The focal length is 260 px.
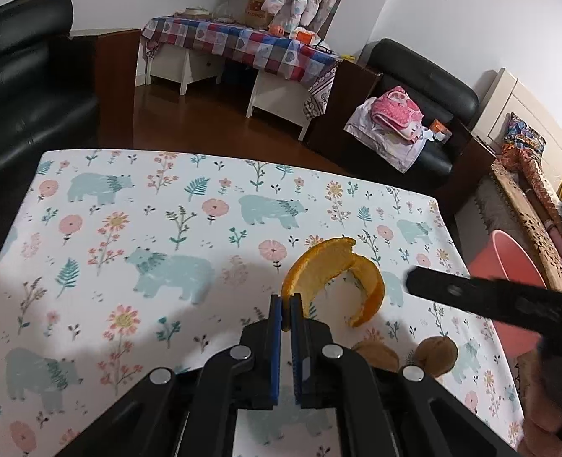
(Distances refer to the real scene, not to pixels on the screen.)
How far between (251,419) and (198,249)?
12.6 centimetres

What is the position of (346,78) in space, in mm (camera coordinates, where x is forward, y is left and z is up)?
(1066, -308, 725)

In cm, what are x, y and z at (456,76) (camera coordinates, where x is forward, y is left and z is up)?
(128.9, -123.6, 110.6)

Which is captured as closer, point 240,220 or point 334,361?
point 334,361

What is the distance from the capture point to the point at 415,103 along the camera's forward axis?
1.305 metres

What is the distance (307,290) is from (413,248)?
194 mm

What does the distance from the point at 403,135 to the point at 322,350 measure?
1.210m

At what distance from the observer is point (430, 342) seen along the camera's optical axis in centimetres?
16.4

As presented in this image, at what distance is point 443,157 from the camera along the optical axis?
1097mm

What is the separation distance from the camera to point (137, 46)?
2.015ft

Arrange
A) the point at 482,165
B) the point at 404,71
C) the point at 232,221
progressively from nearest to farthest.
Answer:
the point at 232,221 < the point at 482,165 < the point at 404,71

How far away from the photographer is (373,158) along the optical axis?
48.99 inches

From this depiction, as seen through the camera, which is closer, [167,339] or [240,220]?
[167,339]

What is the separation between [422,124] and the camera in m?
1.318

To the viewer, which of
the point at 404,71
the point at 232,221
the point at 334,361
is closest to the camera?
the point at 334,361

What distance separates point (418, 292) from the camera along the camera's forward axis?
0.467ft

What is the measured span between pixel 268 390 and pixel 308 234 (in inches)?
7.02

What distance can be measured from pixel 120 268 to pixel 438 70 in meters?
1.920

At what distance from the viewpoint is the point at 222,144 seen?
47.74 inches

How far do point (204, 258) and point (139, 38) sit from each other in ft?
2.919

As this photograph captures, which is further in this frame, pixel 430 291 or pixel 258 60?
pixel 258 60

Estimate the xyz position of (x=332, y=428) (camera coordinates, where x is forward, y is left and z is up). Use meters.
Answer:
(0.127, -0.033, -0.128)

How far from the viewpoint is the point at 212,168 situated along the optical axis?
0.799 feet
